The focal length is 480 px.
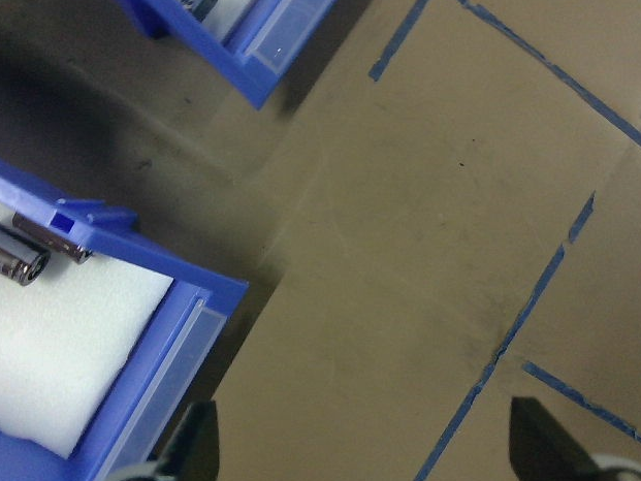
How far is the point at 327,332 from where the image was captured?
0.42 metres

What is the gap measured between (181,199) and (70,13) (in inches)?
6.47

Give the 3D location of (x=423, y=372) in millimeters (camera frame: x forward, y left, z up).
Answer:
(434, -94, -120)

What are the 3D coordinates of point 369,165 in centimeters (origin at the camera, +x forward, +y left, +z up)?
(41.1, -4.2, 6.5)

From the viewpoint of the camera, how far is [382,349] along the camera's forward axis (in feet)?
1.40

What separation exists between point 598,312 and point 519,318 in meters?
0.08

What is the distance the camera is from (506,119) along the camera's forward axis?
1.392ft

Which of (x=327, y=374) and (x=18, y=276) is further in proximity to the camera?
(x=327, y=374)

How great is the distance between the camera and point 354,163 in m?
0.41

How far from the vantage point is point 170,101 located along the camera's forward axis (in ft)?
1.26

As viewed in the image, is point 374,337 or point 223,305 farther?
point 374,337

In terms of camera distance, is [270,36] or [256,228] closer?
[270,36]

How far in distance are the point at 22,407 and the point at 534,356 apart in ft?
1.43

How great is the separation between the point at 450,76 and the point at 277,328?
266 mm

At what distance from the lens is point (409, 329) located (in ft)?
1.41

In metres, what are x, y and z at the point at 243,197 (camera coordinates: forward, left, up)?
(0.400, 0.065, 0.036)

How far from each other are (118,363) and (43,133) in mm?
189

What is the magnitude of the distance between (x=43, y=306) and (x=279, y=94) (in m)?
0.25

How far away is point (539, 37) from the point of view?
0.42 metres

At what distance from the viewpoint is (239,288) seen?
35.1 cm

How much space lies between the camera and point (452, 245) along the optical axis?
1.403 feet
